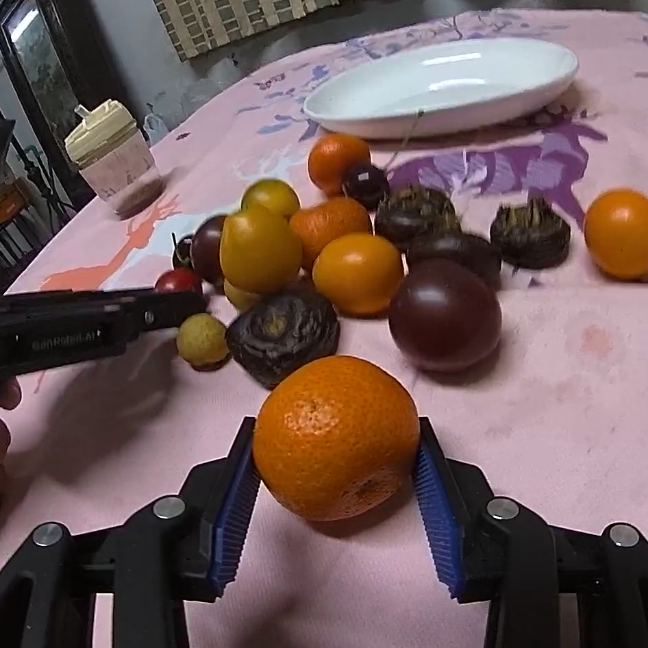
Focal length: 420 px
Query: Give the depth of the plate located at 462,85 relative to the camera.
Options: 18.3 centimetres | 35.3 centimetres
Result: 35.3 centimetres
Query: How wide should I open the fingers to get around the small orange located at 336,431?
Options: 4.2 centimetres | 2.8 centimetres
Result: 4.2 centimetres
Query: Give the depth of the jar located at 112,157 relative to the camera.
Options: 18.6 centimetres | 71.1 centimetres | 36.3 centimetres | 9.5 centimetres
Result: 36.3 centimetres
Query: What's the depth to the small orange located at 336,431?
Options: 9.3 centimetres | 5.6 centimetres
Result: 9.3 centimetres
